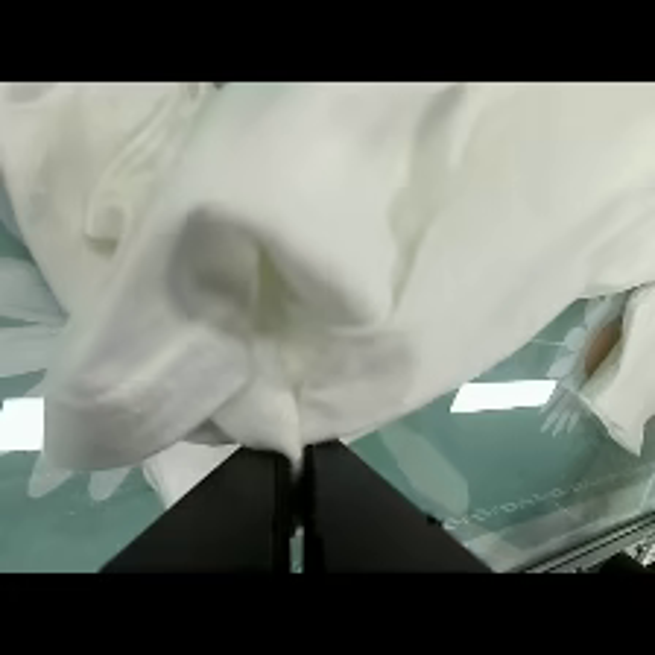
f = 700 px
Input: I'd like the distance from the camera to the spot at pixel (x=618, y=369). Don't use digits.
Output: Forty-four centimetres.
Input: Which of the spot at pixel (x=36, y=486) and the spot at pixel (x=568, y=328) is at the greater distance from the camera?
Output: The spot at pixel (x=568, y=328).
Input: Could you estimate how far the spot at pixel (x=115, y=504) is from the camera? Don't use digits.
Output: Twenty-two centimetres.
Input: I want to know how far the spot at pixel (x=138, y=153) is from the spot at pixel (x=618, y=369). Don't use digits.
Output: Thirty-six centimetres.
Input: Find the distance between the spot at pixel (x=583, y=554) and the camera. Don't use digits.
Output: Sixty centimetres.
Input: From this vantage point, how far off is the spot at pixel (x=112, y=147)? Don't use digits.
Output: Sixteen centimetres.
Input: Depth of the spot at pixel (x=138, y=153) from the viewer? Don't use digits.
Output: Seventeen centimetres.
